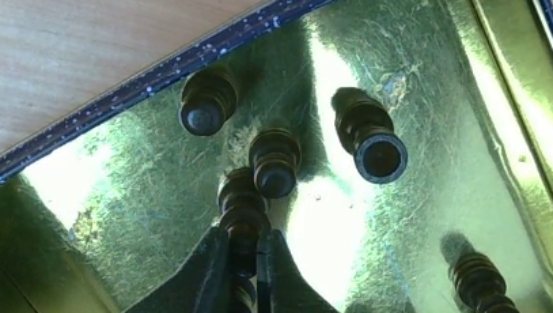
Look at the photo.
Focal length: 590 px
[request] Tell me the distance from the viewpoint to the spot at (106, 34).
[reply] Maybe 171 millimeters.
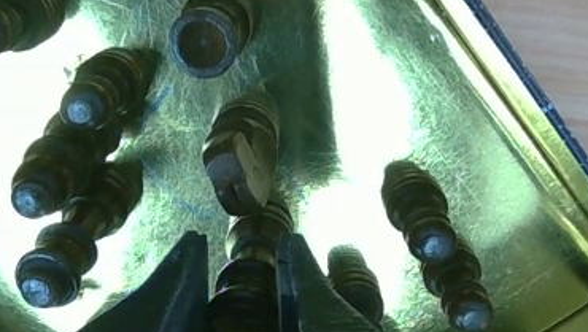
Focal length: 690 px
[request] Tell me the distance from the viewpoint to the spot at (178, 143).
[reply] Maybe 177 millimeters.
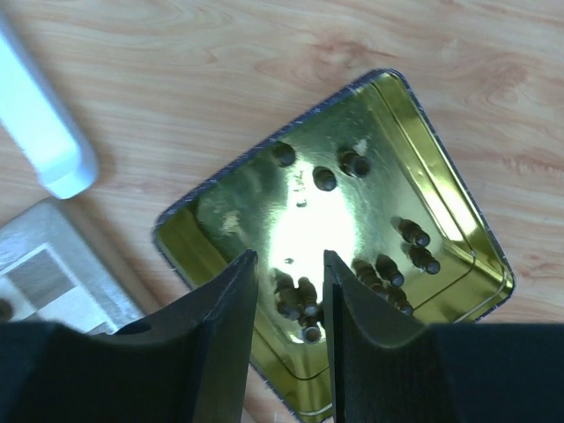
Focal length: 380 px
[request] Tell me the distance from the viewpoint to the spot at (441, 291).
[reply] Maybe 287 millimeters.
